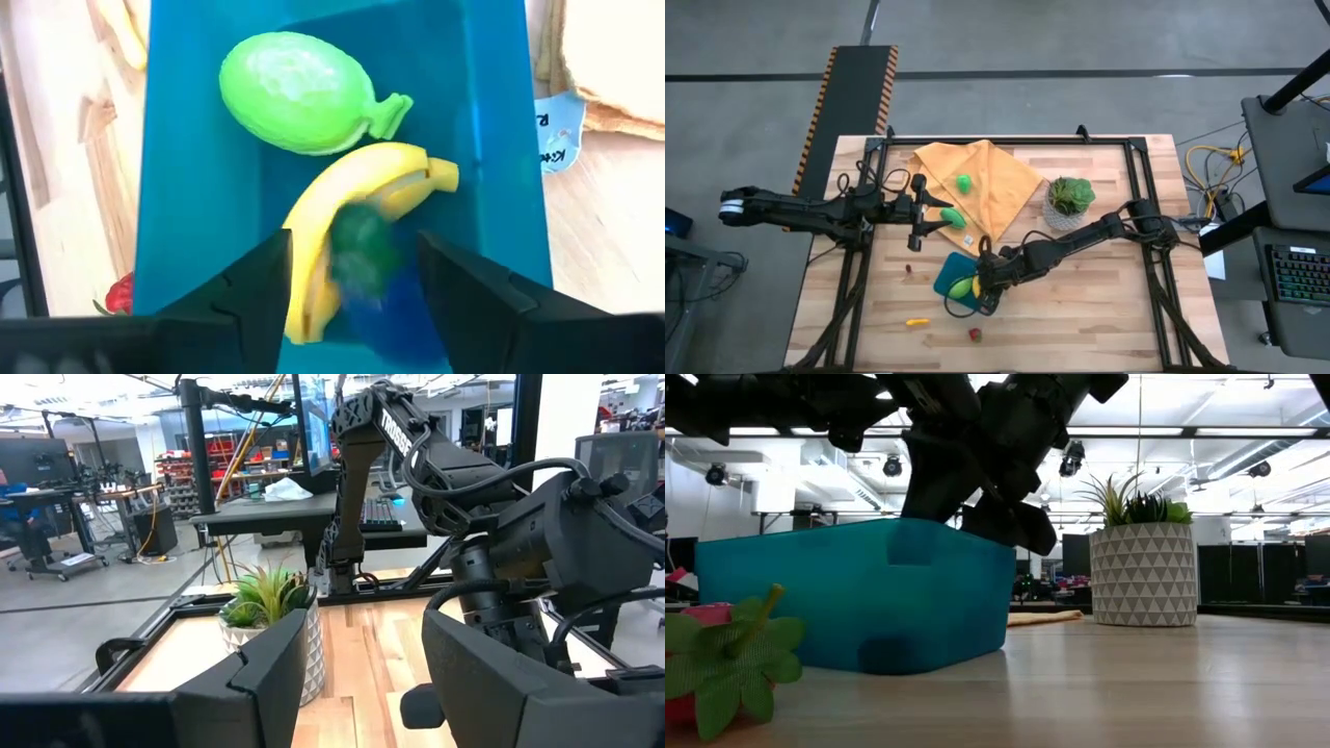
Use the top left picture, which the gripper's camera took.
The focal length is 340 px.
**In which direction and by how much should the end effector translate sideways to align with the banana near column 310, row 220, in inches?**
0.7 inches to the left

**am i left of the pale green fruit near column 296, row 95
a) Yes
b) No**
b)

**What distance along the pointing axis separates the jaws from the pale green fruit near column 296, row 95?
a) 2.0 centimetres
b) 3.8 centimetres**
b)

